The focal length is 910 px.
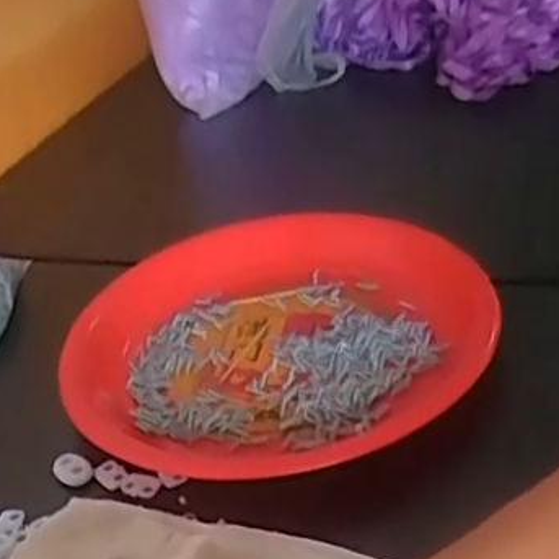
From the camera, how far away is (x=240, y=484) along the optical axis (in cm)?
39.7

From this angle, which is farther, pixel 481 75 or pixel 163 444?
pixel 481 75

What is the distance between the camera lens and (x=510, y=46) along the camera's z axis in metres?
0.777

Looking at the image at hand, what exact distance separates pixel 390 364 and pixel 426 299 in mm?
56

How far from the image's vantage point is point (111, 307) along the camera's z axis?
605 millimetres

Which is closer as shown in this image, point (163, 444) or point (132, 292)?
point (163, 444)

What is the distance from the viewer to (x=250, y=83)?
83.4 cm

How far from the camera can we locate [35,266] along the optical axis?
63.0 centimetres

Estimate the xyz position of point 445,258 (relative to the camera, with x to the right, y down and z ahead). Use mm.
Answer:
(94, -12, 513)

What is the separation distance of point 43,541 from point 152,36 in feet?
1.813

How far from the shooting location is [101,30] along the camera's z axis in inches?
33.62

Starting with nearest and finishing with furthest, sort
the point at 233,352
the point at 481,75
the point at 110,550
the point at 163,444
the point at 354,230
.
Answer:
the point at 110,550 → the point at 163,444 → the point at 233,352 → the point at 354,230 → the point at 481,75

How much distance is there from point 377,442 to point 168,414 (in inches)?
4.67

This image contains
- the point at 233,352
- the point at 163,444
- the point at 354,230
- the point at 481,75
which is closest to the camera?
the point at 163,444

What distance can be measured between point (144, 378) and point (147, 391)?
11mm

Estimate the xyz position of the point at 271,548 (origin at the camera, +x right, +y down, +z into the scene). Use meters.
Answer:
(-0.003, 0.113, 0.377)

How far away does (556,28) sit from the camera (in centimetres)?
80.4

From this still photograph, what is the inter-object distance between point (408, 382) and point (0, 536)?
21.1cm

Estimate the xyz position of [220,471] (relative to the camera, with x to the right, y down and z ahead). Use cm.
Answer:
(-2.6, 8.7, 40.9)

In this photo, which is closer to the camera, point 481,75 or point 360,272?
point 360,272

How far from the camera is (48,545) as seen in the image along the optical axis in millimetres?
404

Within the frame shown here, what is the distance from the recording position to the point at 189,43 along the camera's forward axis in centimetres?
80.4

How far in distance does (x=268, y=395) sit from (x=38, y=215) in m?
0.391
